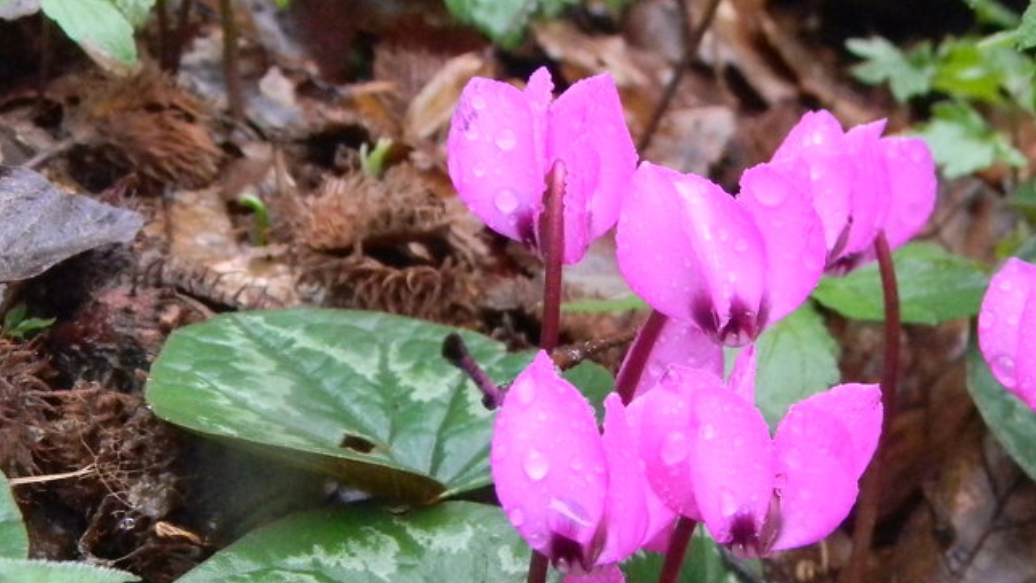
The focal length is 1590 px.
<question>I'm about to grab the reflexed petal seen at (549, 463). How wide is it? Answer in a sentence.</question>
<answer>A gripper closing on the reflexed petal seen at (549, 463) needs an opening of about 0.009 metres.</answer>
<question>how long is the thing, the reflexed petal seen at (549, 463)
Answer in a sentence.</question>
<answer>The real-world length of the reflexed petal seen at (549, 463) comes to approximately 0.018 metres.</answer>
